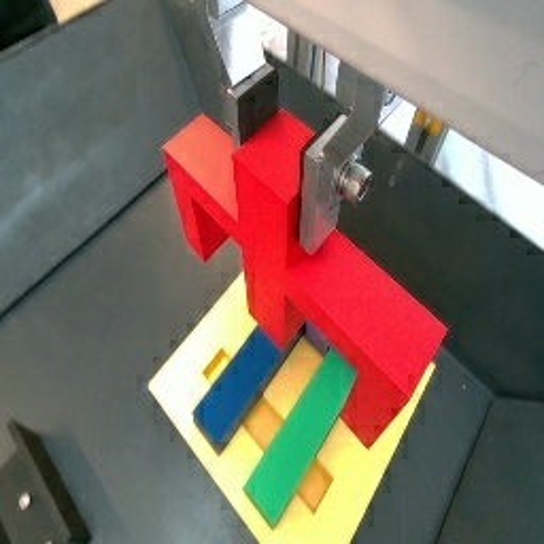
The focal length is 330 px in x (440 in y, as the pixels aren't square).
* **distance camera to point (366, 500):** 12.5 inches
* **distance point (313, 479) to point (260, 230):** 10.4 inches
* **camera-to-point (260, 230) distance:** 6.0 inches
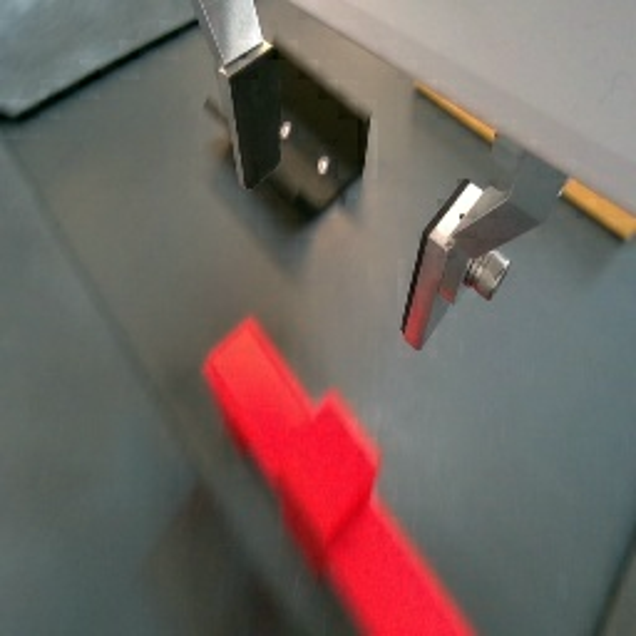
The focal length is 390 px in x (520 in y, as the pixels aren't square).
* **distance camera to point (26, 40):** 14.9 inches
* **distance point (530, 428) to point (16, 68):** 20.2 inches
* **camera-to-point (16, 68) distance:** 14.8 inches
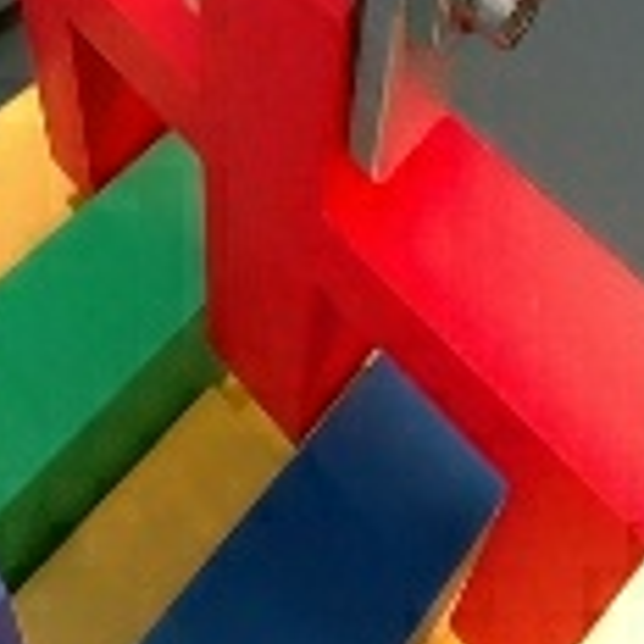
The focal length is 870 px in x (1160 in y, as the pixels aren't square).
* **distance camera to point (424, 324):** 5.5 inches
* **distance point (463, 380) to point (102, 191):** 4.4 inches
* **camera-to-point (374, 507) distance:** 7.4 inches
